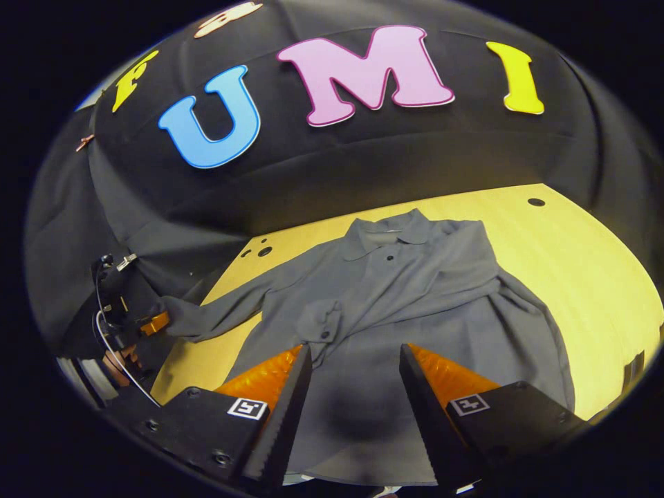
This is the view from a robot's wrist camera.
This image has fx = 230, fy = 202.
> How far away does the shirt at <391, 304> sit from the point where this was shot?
32.7 cm
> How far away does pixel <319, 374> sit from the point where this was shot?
27.0 cm
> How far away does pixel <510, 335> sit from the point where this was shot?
19.9 cm
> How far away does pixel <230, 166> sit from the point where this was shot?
54.9 cm
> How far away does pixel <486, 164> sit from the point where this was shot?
48.3 cm
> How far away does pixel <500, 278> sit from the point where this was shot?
26.9 cm
